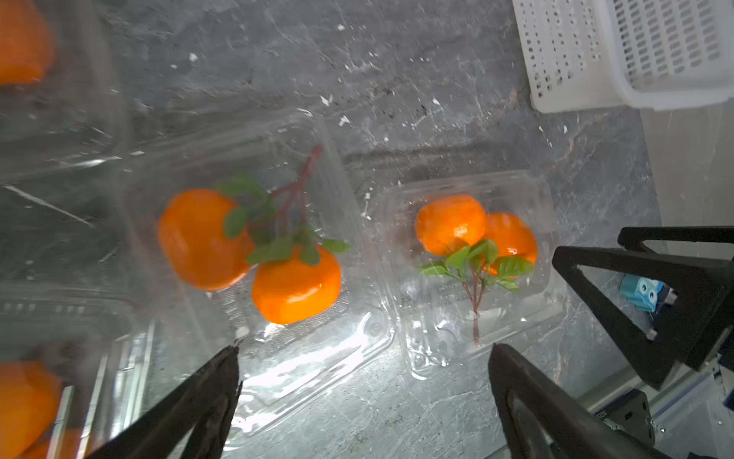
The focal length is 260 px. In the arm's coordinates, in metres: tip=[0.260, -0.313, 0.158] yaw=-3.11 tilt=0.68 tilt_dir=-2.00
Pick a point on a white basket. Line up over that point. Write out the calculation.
White basket: pixel (557, 60)
Where the gripper would land: (321, 313)
Offset right in the image ≈ 0.252 m
Offset up in the image ≈ 0.235 m
Image right, in the arm's axes = (cos(yaw), sin(yaw)) = (cos(-3.11), sin(-3.11)) = (-1.000, -0.032)
Image up, in the arm's axes = (-sin(yaw), cos(yaw)) = (0.032, -1.000)
Move = offset right × image right + offset up × image up = 0.252 × (-1.000, -0.032) + 0.235 × (0.032, -1.000) = (-0.244, -0.243) m
Target = tip + move = (0.260, -0.313) + (-0.244, -0.243) = (0.016, -0.556) m
Distance to move = √((-0.244)² + (-0.243)²) = 0.344 m
Lined up before moving (within 0.02 m)? 0.344 ≥ 0.02, so no
